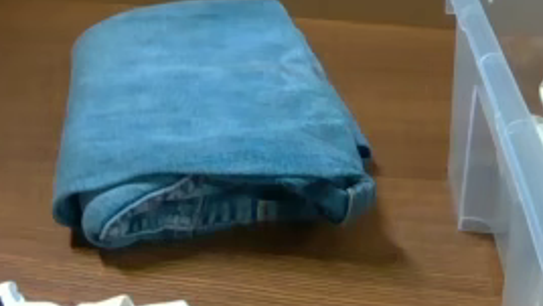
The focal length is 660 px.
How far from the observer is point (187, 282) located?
342mm

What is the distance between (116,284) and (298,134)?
0.121 meters

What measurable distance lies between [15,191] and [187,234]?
0.371 ft

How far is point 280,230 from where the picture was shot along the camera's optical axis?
372 millimetres

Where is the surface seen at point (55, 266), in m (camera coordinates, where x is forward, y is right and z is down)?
(0.351, -0.109, 0.057)

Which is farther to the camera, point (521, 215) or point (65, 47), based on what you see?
point (65, 47)

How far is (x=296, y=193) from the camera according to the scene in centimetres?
34.2

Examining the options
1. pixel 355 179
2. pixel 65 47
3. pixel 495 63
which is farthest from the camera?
pixel 65 47

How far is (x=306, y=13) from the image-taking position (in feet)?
2.010

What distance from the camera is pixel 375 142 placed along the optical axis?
0.443 m

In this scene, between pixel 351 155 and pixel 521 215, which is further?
pixel 351 155

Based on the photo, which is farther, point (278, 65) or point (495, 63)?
point (278, 65)

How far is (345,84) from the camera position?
1.671 ft

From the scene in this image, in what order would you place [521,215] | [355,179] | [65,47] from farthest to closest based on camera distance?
[65,47] → [355,179] → [521,215]

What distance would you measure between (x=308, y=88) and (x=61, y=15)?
11.98 inches

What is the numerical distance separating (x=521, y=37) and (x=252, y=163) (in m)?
0.177

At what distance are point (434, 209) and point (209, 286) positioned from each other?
0.456 ft

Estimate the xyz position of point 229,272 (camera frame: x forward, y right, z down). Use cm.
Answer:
(34.6, -2.0, 6.1)

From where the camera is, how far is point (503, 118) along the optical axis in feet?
0.712

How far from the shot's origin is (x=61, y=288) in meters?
0.339

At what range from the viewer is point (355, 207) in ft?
1.096

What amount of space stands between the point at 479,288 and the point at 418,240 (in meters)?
0.044

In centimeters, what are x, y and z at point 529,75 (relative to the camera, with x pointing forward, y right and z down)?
(38.6, 15.7, -4.6)
